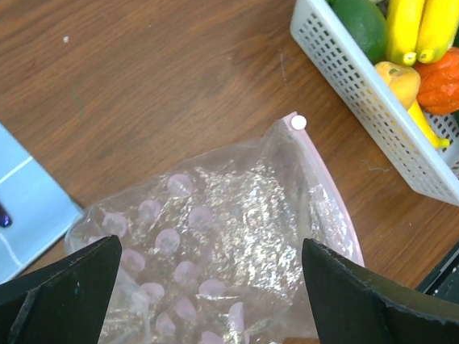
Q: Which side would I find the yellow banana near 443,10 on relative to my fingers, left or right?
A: right
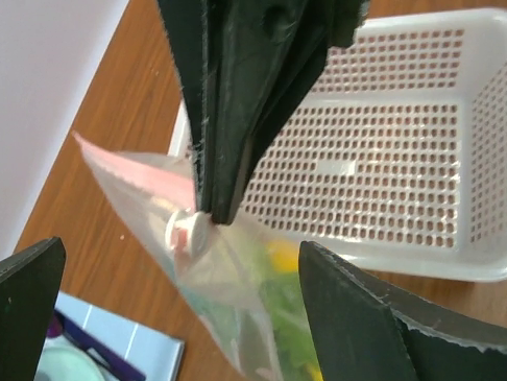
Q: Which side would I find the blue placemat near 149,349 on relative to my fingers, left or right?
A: left
